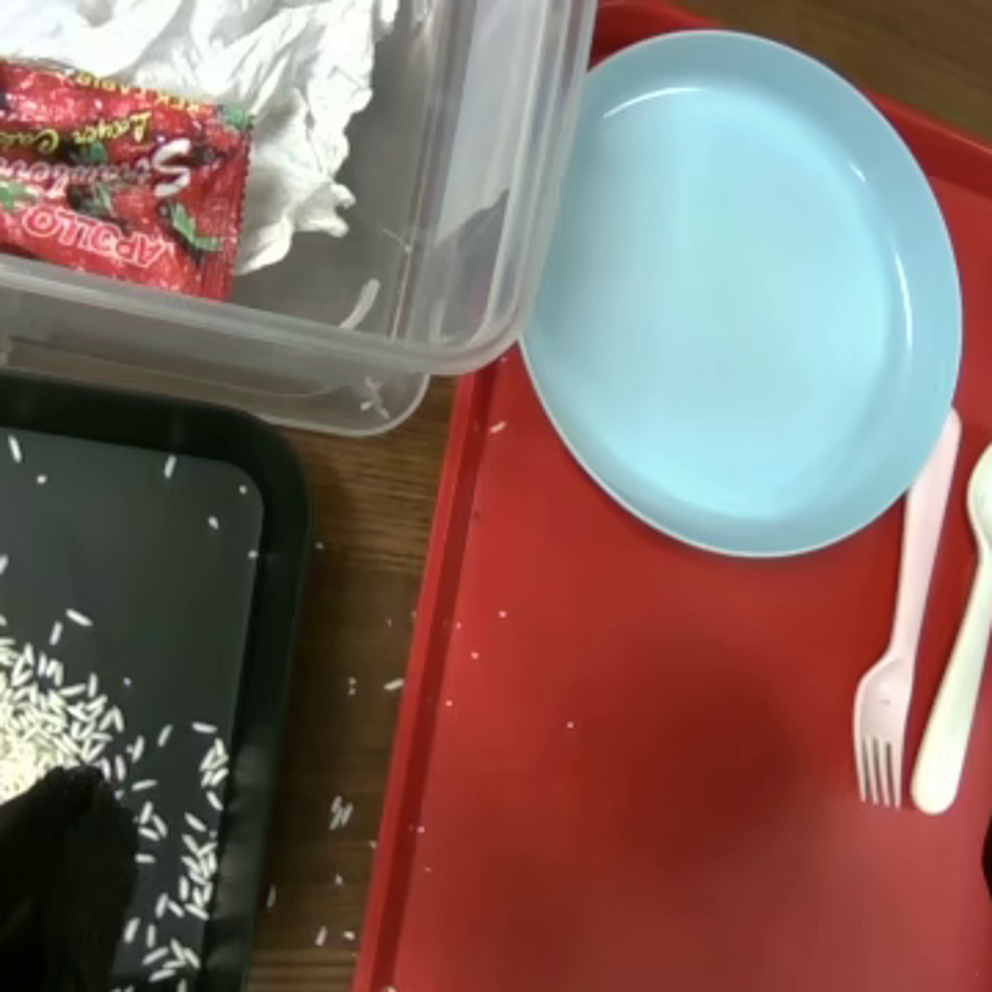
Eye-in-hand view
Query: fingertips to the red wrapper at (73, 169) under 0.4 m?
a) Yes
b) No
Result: a)
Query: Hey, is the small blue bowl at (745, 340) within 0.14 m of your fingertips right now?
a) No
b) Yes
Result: a)
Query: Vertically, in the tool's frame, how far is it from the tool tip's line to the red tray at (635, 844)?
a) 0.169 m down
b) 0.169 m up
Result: a)
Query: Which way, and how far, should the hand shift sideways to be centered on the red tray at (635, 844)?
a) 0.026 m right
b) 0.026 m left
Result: a)
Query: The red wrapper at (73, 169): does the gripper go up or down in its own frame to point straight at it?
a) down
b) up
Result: b)
